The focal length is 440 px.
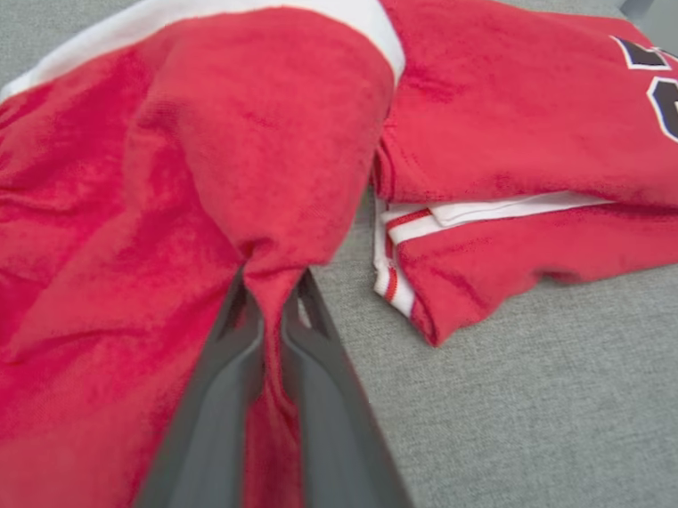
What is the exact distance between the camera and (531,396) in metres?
0.18

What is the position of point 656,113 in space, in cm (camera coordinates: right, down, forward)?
(14.5, -6.6, 22.7)

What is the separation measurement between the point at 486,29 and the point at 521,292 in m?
0.12

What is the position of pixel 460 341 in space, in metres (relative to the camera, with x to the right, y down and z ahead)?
(0.045, 0.033, 0.179)

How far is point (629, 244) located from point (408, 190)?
102mm

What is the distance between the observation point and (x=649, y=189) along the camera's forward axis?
0.20 m

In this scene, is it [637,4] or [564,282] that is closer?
[564,282]

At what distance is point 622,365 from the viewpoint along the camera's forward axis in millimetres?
192

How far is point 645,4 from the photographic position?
852 millimetres

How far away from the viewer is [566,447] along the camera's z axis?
0.569 ft

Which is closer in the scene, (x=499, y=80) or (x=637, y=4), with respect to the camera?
(x=499, y=80)

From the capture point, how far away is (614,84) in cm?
22.8

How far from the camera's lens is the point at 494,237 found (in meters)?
0.18

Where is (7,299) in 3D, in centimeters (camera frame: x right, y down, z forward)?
(-9.1, 1.3, 10.6)

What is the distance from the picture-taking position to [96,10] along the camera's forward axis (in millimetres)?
224

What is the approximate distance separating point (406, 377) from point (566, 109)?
0.473ft

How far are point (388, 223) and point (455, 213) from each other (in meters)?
0.03

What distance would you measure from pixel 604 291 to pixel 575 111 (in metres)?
0.08

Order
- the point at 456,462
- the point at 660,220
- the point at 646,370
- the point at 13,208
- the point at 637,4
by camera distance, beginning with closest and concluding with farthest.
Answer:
1. the point at 13,208
2. the point at 456,462
3. the point at 646,370
4. the point at 660,220
5. the point at 637,4

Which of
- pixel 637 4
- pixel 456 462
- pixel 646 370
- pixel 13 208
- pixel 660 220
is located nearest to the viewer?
pixel 13 208

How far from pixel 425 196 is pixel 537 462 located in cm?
10.1

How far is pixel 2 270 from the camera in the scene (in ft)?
0.35

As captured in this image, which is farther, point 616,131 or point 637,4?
point 637,4
